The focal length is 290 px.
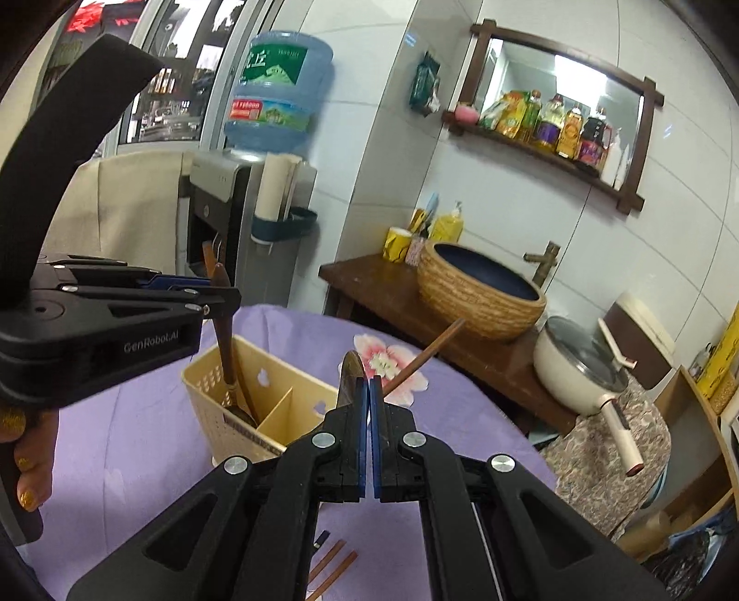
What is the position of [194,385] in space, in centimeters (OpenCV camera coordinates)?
(-14.0, 6.0, 19.2)

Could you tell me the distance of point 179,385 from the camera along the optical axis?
32.1 cm

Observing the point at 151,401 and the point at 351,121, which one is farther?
the point at 351,121

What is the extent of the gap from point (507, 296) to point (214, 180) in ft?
2.612

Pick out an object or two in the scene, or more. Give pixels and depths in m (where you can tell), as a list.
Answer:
- cream utensil caddy [240,393]: 0.248 m
- metal spoon [350,375]

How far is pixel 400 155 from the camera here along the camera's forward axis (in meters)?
0.806

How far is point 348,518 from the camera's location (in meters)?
0.251

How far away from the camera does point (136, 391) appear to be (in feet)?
0.914

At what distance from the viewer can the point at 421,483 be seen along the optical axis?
0.065m

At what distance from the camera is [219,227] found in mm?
683

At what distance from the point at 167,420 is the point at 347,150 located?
75.9 centimetres

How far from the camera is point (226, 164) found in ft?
1.951

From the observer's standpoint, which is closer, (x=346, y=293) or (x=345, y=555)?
(x=345, y=555)

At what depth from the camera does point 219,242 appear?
741 mm

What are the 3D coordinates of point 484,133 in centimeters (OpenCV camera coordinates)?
(38.8, -59.9, 76.1)

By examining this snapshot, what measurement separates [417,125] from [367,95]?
23.1 centimetres

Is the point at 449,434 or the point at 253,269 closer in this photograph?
the point at 449,434

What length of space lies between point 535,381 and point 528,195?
0.622 m
